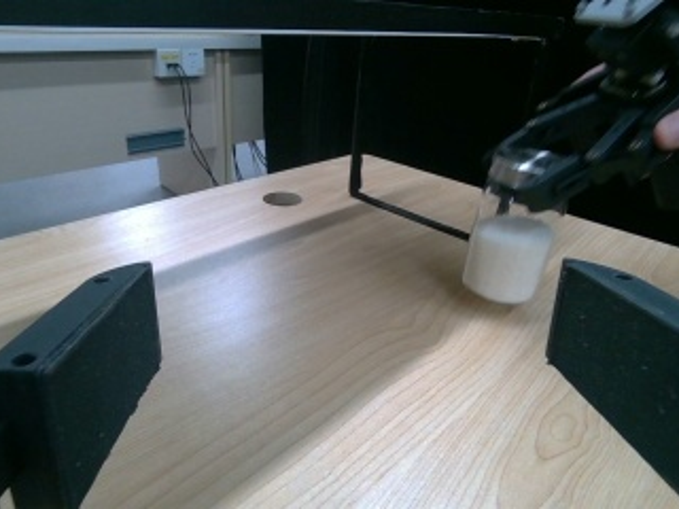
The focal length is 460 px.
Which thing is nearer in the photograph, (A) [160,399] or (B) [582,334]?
(B) [582,334]

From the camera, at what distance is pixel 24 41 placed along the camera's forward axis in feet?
4.46

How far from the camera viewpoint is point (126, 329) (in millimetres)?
77

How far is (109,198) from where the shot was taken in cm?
241.7

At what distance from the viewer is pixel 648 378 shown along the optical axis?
78 millimetres

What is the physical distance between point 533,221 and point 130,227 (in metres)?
0.49

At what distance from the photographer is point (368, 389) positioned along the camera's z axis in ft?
1.20

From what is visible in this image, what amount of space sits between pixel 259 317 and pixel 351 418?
149 millimetres

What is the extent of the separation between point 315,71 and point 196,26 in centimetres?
161.0

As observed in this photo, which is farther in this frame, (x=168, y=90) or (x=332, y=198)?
(x=168, y=90)

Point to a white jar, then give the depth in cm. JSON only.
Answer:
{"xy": [506, 255], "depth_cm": 44.9}

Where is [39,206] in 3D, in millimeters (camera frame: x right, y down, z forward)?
(-1544, -246, 2248)

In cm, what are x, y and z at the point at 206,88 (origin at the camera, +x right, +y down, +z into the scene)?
(-56.0, -70.1, 189.8)

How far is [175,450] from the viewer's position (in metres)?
0.29

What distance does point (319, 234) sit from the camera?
63.2 centimetres

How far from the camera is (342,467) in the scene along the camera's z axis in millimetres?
296

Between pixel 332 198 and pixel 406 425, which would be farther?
pixel 332 198
